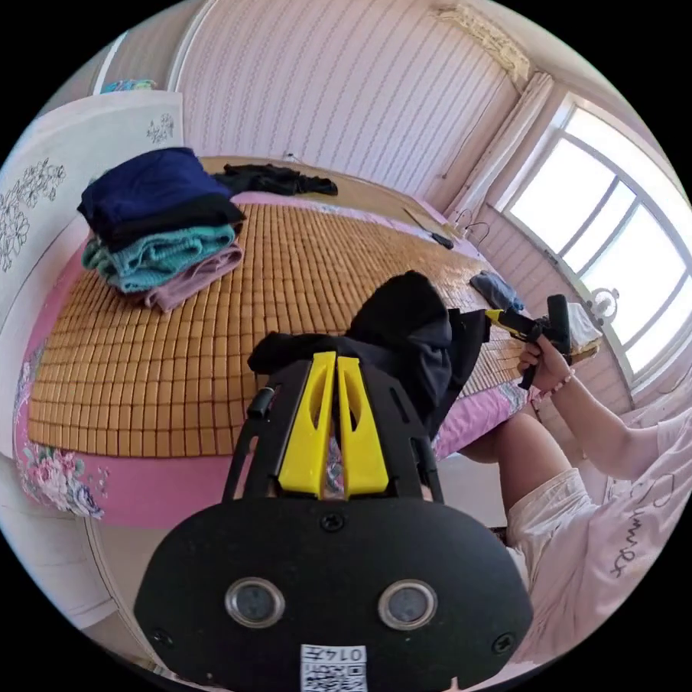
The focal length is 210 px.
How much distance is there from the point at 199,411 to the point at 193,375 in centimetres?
6.2

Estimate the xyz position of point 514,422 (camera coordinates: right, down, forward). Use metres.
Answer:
(0.528, 0.233, 0.523)

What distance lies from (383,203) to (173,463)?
5.104 feet

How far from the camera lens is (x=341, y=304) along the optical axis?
0.499 m

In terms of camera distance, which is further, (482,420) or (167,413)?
(482,420)

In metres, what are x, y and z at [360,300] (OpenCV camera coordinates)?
(0.037, -0.117, 0.540)

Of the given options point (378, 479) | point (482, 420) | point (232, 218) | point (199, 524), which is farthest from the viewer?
point (482, 420)

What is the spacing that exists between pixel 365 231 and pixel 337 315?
54.1cm

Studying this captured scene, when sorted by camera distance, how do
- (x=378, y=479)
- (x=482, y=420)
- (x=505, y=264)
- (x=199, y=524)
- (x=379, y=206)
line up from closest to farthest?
(x=199, y=524)
(x=378, y=479)
(x=482, y=420)
(x=379, y=206)
(x=505, y=264)

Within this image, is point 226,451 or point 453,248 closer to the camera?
point 226,451

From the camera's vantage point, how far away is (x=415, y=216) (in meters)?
1.278

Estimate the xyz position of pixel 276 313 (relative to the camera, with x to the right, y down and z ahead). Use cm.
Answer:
(-14.2, -6.8, 42.2)

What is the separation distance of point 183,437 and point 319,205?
0.970 metres

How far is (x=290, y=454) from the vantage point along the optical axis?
0.217 ft

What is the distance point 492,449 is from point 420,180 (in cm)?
225.5

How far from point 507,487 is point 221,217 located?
0.940 m

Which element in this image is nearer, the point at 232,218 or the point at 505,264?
the point at 232,218

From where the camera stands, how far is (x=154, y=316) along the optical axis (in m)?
0.314

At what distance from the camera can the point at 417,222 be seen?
1.196m

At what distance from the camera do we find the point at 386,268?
2.257 ft

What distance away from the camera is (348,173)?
1499mm

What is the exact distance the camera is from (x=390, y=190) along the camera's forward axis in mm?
1545

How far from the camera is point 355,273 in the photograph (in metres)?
0.599
